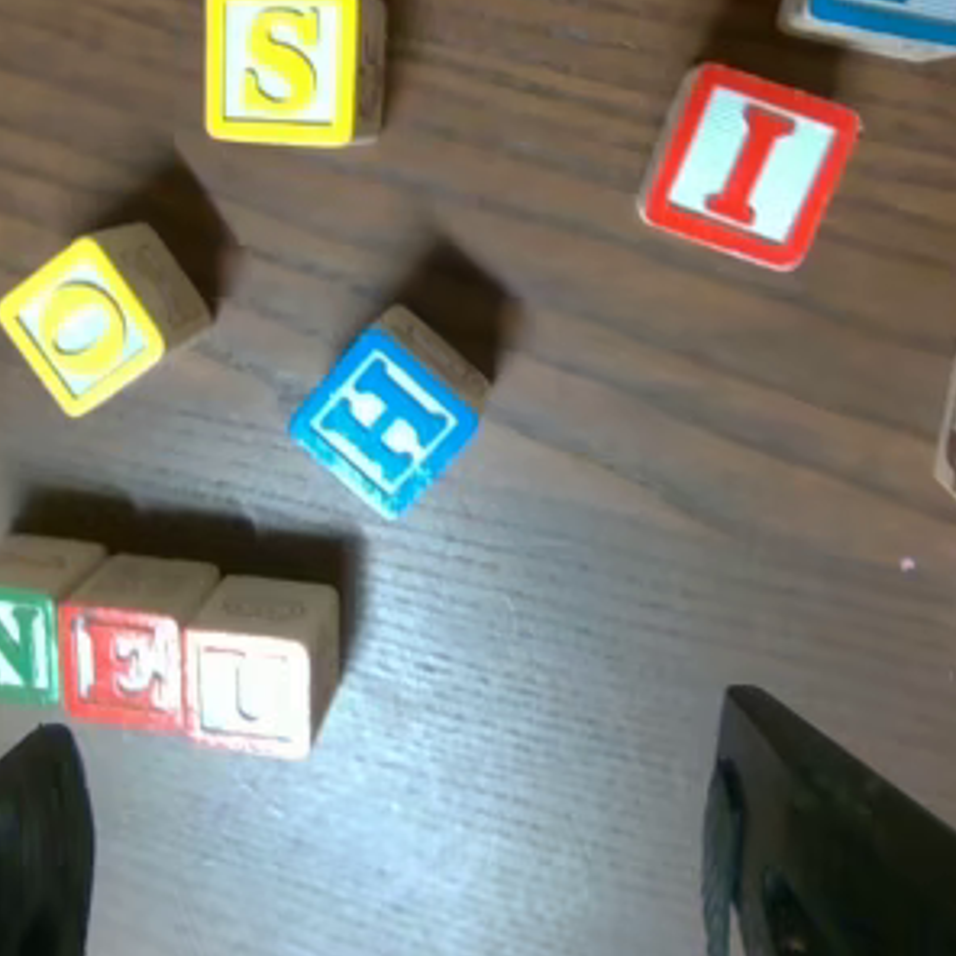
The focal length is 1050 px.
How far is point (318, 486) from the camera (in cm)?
25.5
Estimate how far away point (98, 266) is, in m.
0.219
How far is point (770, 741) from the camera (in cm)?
8.0
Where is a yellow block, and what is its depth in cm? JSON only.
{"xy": [285, 24], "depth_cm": 19.8}
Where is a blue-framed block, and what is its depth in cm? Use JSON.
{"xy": [385, 427], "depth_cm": 21.6}
